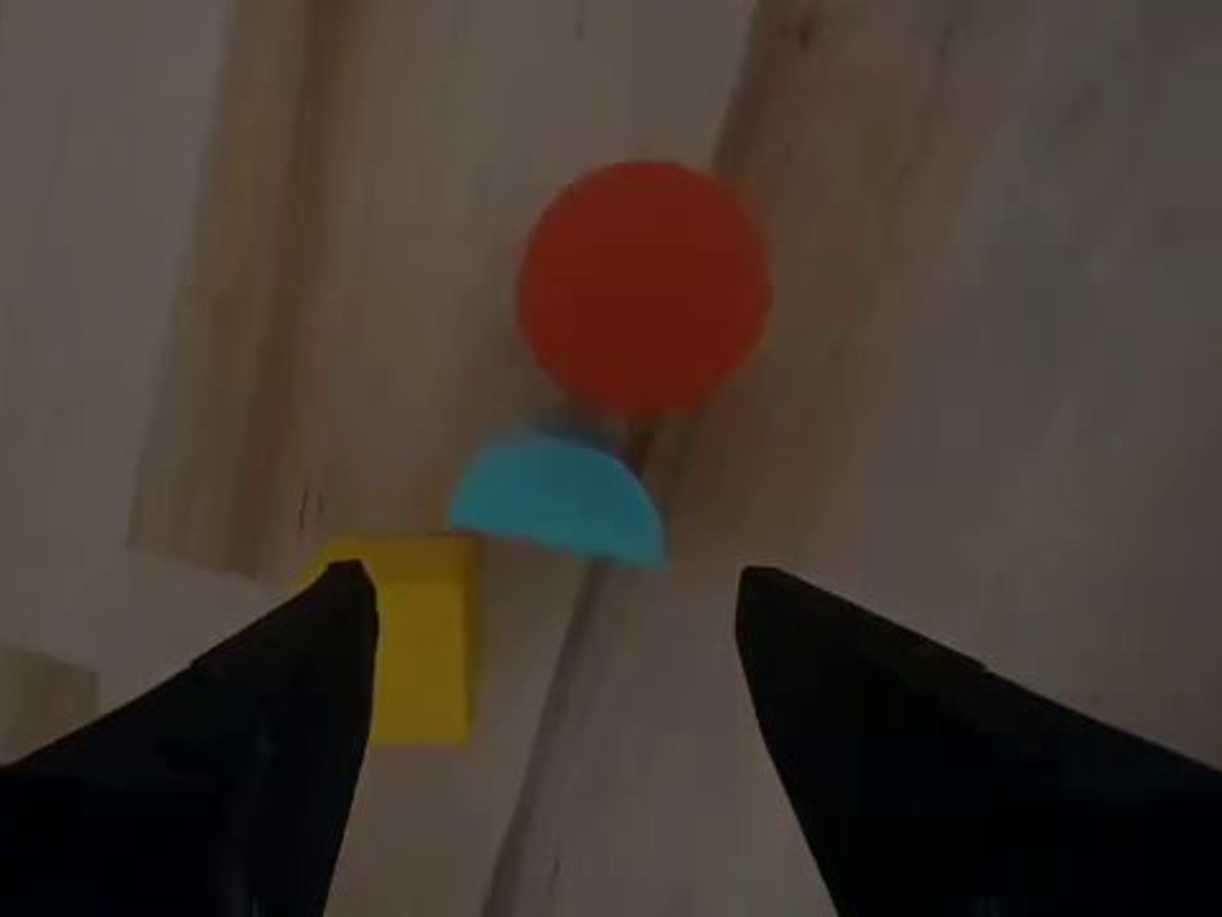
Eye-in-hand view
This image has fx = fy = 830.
If the yellow cube at pixel (403, 635) were shoved sideways into the red round block at pixel (645, 289), which side of the yellow cube at pixel (403, 635) would take the hit, left or right, as the camera sees it?
Answer: right
If a scanner read this picture from top to bottom, which of the red round block at pixel (645, 289) or the yellow cube at pixel (403, 635) would get scanned first?
Answer: the red round block
If the camera were level and pointing due south, would the yellow cube at pixel (403, 635) be toward the west or east?
Answer: east
